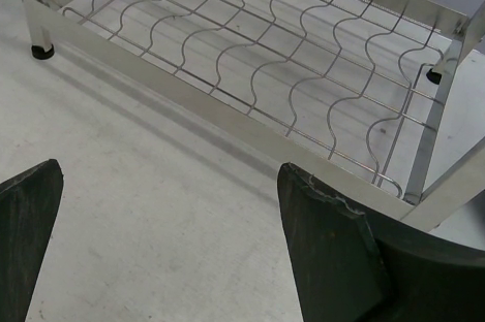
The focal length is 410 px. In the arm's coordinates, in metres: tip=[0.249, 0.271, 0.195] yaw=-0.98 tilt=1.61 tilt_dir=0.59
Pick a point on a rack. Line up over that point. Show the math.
Rack: at (316, 62)
Going straight down, the gripper lands at: (153, 318)
Offset right in the picture ≈ 0.174 m
Offset up in the picture ≈ 0.284 m
Picture right, in the arm's axes = (cos(yaw), sin(yaw)) = (cos(-0.98), sin(-0.98)) = (0.557, -0.830)
Picture up, in the arm's axes = (-sin(yaw), cos(yaw)) = (0.830, 0.557)
Move = offset right · picture right + offset up · picture up = 0.174 · (0.557, -0.830) + 0.284 · (0.830, 0.557) = (0.333, 0.014) m
Goal = tip + move = (0.249, 0.271) + (0.333, 0.014) = (0.582, 0.285) m
Distance to move = √(0.333² + 0.014²) = 0.333 m
Lined up already (within 0.02 m)? 0.333 ≥ 0.02, so no
